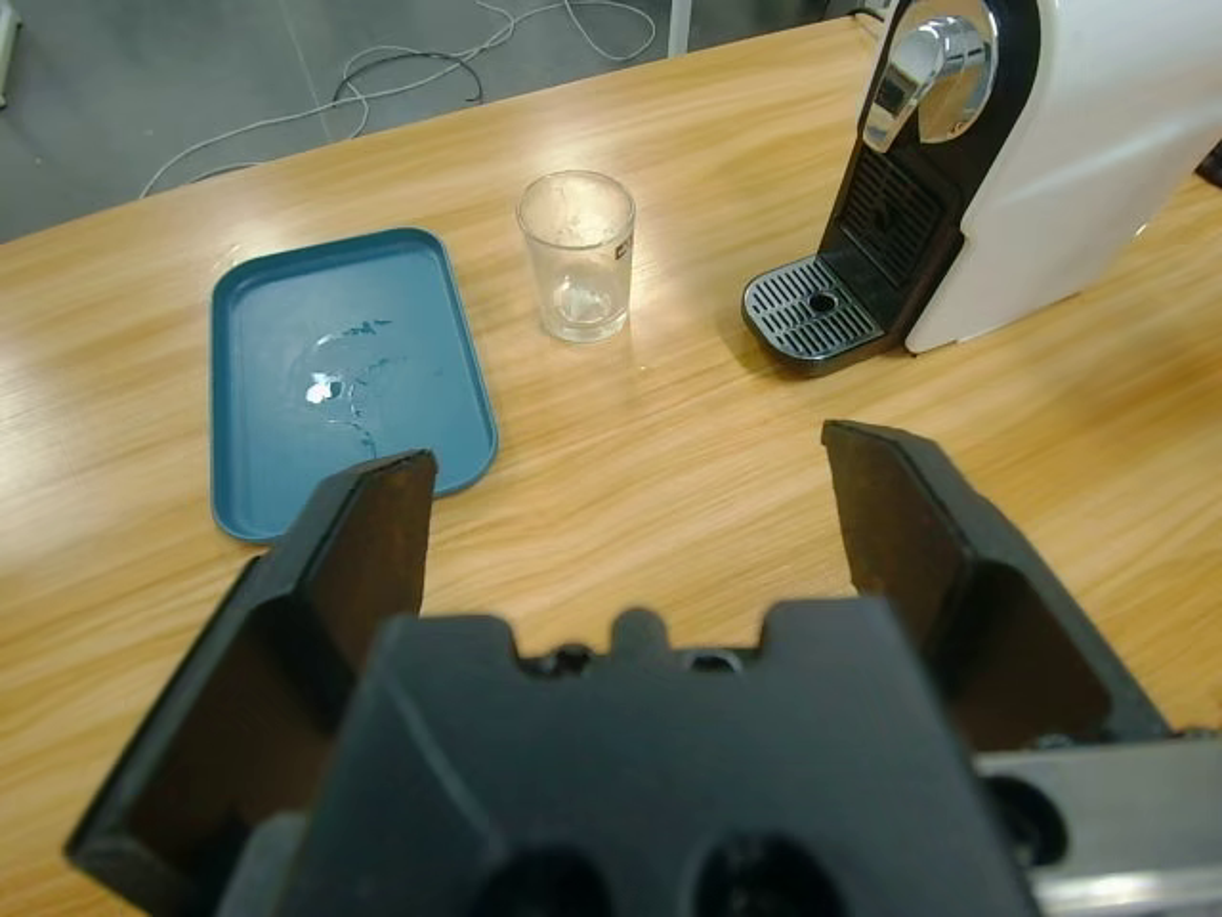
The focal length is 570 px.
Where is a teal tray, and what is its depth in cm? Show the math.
Pixel: (344, 383)
Endpoints: (209, 414), (473, 343)
Size in the image = √((473 - 209)² + (414 - 343)²) = 273 px
Actual size ≈ 17.5 cm
Distance from the camera = focal length · actual size / size in the image = 570 · 17.5 / 273 = 36.5 cm
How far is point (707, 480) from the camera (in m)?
0.36
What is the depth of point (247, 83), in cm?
185.3
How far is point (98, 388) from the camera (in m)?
0.38
